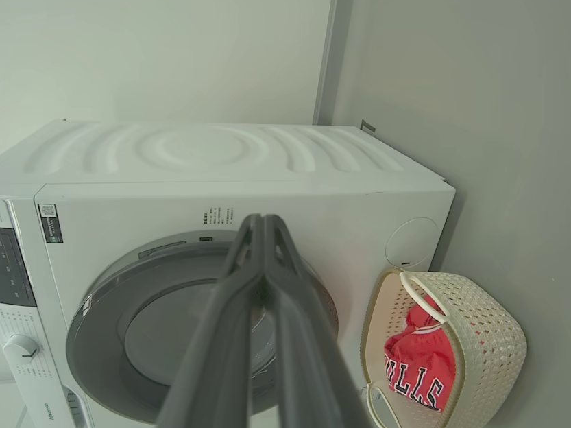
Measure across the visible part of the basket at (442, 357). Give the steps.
Real size ≈ 25.9 cm
Endpoints: (361, 351), (521, 364)
Size in pixels = √((521 − 361)² + (364 − 351)²) = 161 px
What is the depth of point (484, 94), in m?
0.53
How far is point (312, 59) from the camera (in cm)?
101.7
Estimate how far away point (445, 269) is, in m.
0.61
